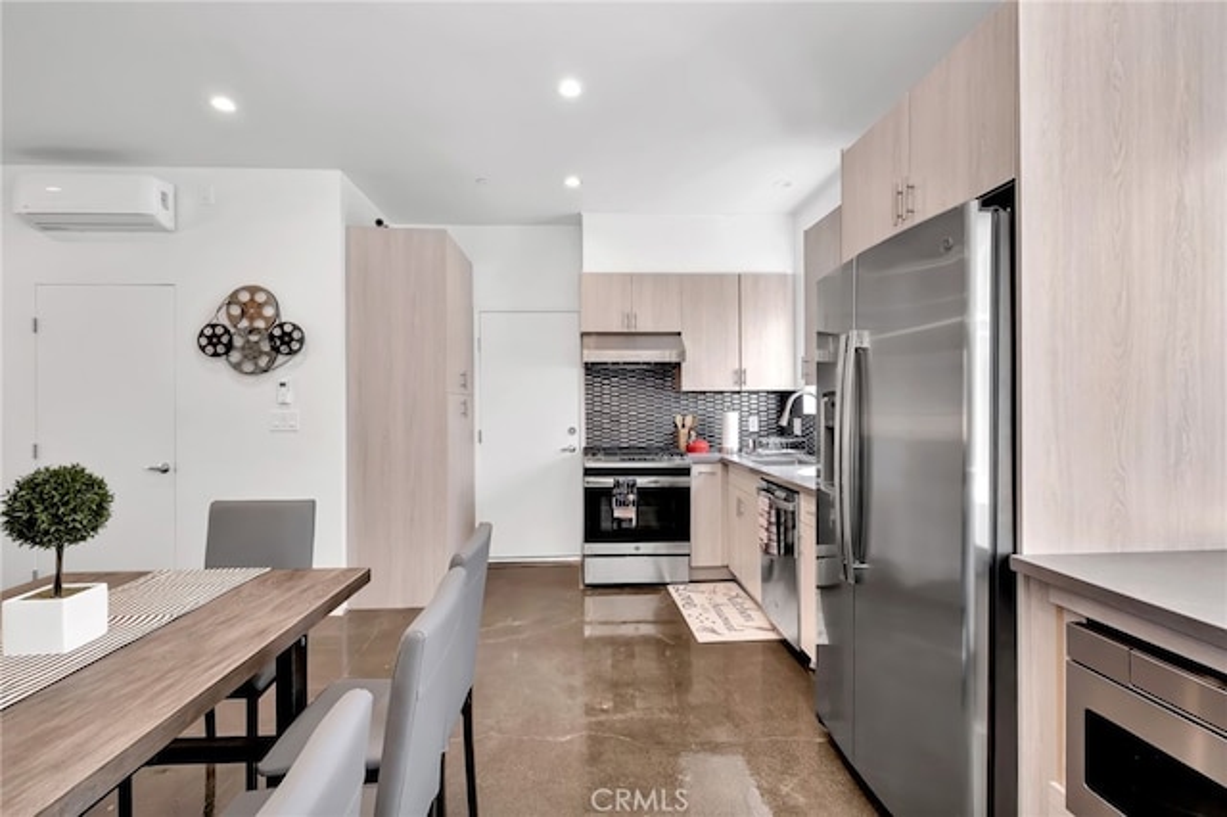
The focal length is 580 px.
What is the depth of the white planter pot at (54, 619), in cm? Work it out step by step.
Opposite edges: (0, 623), (109, 616)
Actual span ~ 23.2 cm
Span in the image = sqrt((109 - 0)**2 + (623 - 616)**2) = 109 px
Distance from the camera = focal length * actual span / span in the image = 580 * 23.2 / 109 = 123.4 cm
